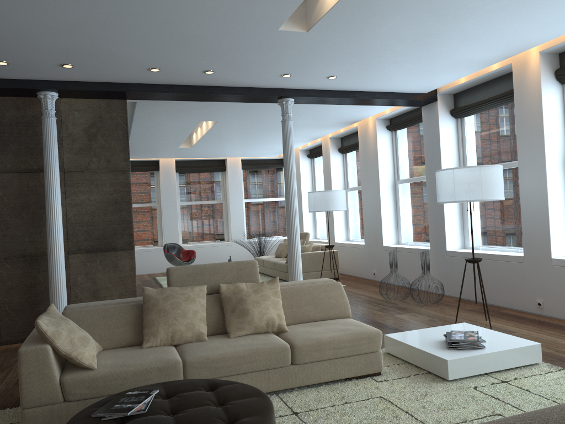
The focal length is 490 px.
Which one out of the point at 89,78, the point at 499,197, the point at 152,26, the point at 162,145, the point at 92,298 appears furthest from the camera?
the point at 162,145

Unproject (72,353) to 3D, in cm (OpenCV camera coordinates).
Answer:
(-136, 91, 316)

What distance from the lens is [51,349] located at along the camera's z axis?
123 inches

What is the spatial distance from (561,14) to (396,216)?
16.4 feet

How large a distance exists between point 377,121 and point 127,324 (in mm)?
6465

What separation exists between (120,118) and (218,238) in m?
7.81

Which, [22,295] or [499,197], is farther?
[22,295]

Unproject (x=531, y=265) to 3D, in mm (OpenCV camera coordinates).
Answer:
(2933, 633, 5761)

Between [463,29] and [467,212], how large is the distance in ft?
10.7

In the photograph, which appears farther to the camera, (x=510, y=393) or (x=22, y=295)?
(x=22, y=295)

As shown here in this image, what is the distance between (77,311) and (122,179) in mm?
2725

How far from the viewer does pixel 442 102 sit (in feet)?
23.8

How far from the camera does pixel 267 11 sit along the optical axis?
13.2 feet

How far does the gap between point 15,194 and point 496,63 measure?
6.07 m

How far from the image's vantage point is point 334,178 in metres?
10.9

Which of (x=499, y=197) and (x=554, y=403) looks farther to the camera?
(x=499, y=197)

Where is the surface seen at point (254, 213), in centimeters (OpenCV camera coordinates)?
(-82, 6, 1409)

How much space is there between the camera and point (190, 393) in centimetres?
272

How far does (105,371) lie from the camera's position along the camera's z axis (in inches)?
126

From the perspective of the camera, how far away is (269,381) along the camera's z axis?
3543 millimetres

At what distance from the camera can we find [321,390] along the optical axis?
3599 mm

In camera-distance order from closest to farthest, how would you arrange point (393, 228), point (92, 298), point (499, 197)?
point (499, 197) → point (92, 298) → point (393, 228)

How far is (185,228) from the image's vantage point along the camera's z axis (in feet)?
44.1
